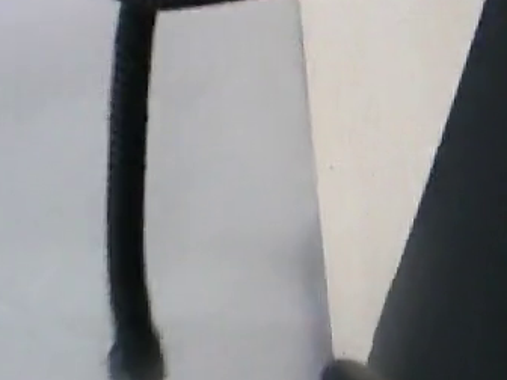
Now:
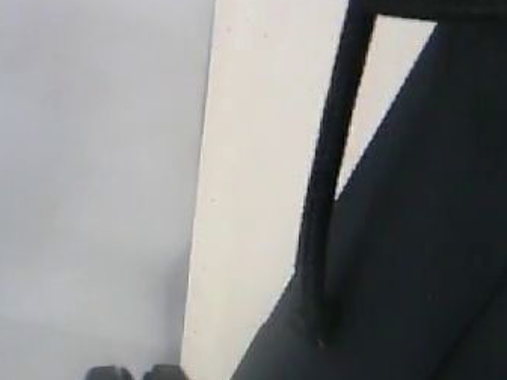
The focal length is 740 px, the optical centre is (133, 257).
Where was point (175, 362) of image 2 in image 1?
[324, 336]
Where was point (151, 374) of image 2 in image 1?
on the gripper
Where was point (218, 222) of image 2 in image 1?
[341, 190]
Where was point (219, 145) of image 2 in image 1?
[329, 114]
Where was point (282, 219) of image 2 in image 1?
[405, 172]
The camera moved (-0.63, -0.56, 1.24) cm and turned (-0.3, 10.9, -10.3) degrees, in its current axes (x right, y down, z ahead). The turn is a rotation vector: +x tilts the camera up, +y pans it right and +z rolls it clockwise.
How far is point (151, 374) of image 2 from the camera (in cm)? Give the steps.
Same point in image 1: it moves with the camera, so can't triangulate
Depth ≈ 11.2 cm
